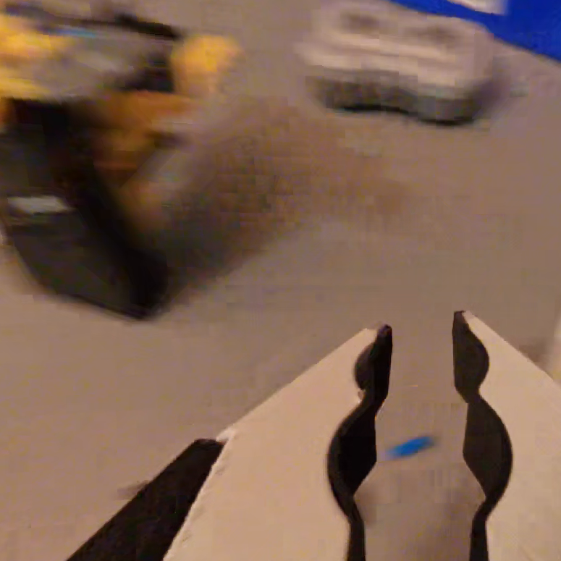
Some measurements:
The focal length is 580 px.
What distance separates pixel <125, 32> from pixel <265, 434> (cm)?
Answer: 14.7
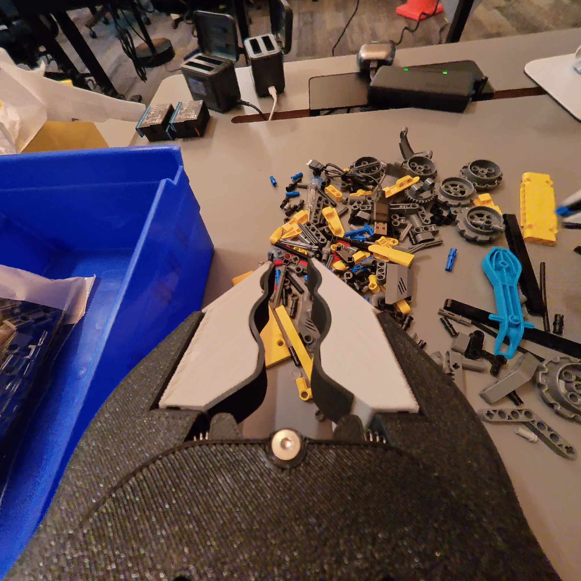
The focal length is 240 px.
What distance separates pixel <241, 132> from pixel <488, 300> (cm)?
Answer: 36.3
